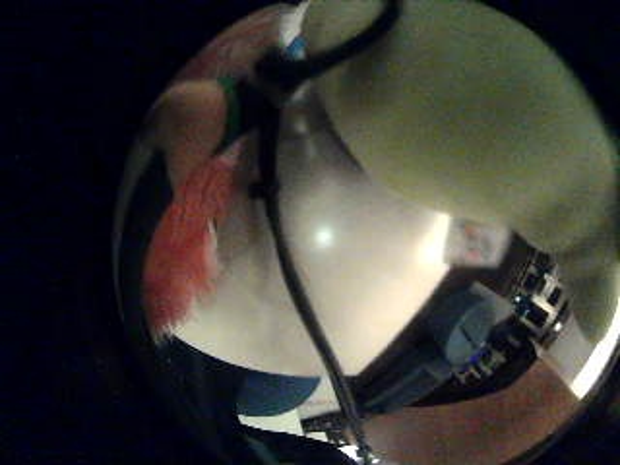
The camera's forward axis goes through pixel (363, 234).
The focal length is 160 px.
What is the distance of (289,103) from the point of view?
0.07 meters
